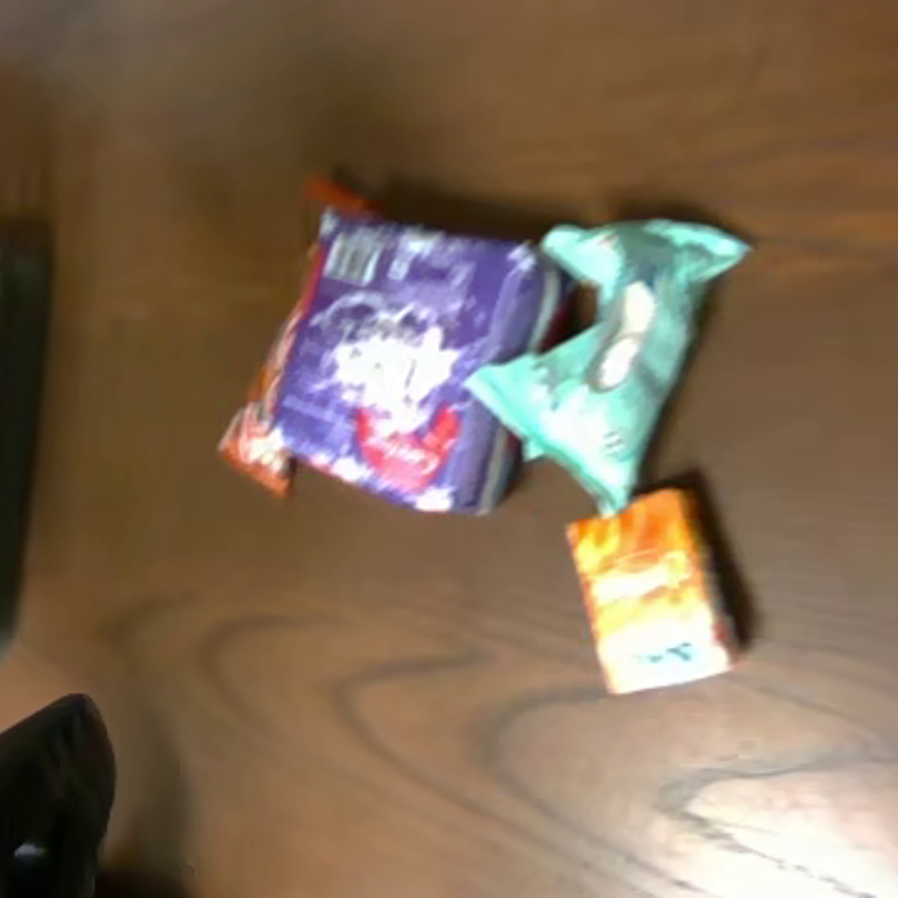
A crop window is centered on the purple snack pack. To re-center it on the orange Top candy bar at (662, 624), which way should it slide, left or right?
Right.
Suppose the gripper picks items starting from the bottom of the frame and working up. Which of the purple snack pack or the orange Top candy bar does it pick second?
The purple snack pack.
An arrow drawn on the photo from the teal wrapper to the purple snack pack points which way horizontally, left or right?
Left.
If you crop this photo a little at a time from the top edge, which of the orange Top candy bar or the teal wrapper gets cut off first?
The teal wrapper.
